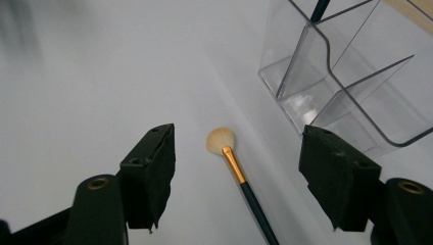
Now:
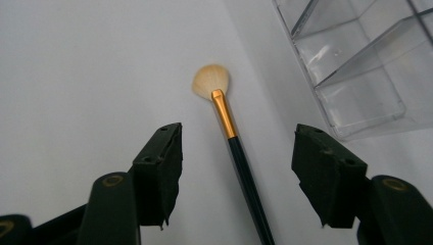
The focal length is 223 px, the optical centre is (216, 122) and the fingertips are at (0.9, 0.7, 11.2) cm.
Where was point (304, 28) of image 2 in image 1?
[285, 91]
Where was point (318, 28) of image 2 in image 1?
[295, 90]
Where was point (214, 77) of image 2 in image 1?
[223, 136]
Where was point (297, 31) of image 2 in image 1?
[280, 93]
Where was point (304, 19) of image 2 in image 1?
[284, 85]
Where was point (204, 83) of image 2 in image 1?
[215, 142]
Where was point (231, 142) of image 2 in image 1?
[243, 186]
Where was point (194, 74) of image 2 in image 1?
[207, 135]
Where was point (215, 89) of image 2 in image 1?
[225, 146]
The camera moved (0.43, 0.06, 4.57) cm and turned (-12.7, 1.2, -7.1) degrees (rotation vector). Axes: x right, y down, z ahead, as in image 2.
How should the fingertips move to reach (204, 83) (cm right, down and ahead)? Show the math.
Match in image 1: (215, 142)
Lens distortion: small
With the camera's turn undone = (215, 142) rotated by (12.7, -1.2, 7.1) degrees = (211, 92)
Shift in y = 92 − 83 = 9 px, too small to triangulate
Estimated depth ≈ 15.8 cm
Right of the camera = (x − centre x) × depth / focal length = (204 − 216) × 15.8 / 223 = -0.9 cm
Down from the camera = (y − centre y) × depth / focal length = (83 − 122) × 15.8 / 223 = -2.8 cm
Offset = (right, down, depth) − fingertips = (-0.9, -2.8, 15.8) − (0.9, 0.7, 11.2) = (-1.8, -3.5, 4.6) cm
If I closed now, would that point be between the fingertips? no
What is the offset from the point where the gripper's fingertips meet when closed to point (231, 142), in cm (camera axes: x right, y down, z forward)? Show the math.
Match in image 1: (243, 186)
Lens distortion: small
With the camera's turn undone = (243, 186) rotated by (12.7, -1.2, 7.1) degrees = (233, 137)
Shift in y = 137 − 142 = -5 px, too small to triangulate
Estimated depth ≈ 15.1 cm
Right of the camera = (x − centre x) × depth / focal length = (231 − 216) × 15.1 / 223 = 1.0 cm
Down from the camera = (y − centre y) × depth / focal length = (142 − 122) × 15.1 / 223 = 1.4 cm
Offset = (right, down, depth) − fingertips = (1.0, 1.4, 15.1) − (0.9, 0.7, 11.2) = (0.1, 0.7, 3.9) cm
If I closed now, would that point be between the fingertips? no
